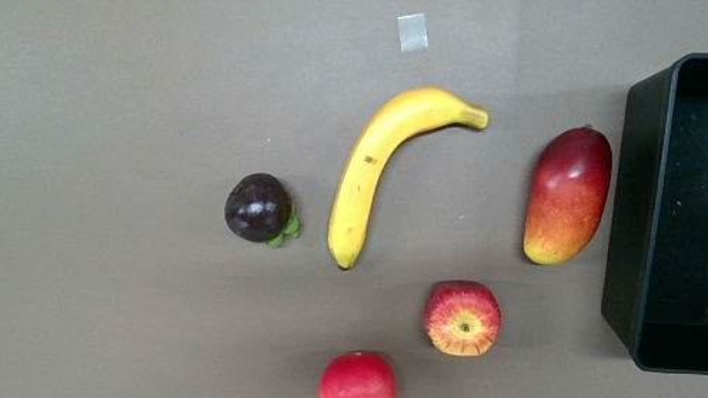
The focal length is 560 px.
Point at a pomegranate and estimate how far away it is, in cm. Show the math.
Pixel: (358, 380)
Endpoints: (319, 396), (396, 396)
Size in the image = 396 - 319 = 77 px
Physical size ≈ 7.1 cm
Distance = focal length * physical size / size in the image = 560 * 7.1 / 77 = 51.6 cm
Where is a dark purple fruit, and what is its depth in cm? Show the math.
Pixel: (260, 207)
Endpoints: (247, 240), (273, 175)
Size in the image = sqrt((273 - 247)^2 + (240 - 175)^2) = 70 px
Physical size ≈ 6.3 cm
Distance = focal length * physical size / size in the image = 560 * 6.3 / 70 = 50.4 cm
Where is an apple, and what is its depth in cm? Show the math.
Pixel: (463, 315)
Endpoints: (424, 318), (500, 318)
Size in the image = 500 - 424 = 76 px
Physical size ≈ 6.4 cm
Distance = focal length * physical size / size in the image = 560 * 6.4 / 76 = 47.2 cm
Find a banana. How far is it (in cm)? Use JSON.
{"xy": [421, 109], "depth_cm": 47.1}
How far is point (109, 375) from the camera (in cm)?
58.7
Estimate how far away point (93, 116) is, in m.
0.529
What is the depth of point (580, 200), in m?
0.453
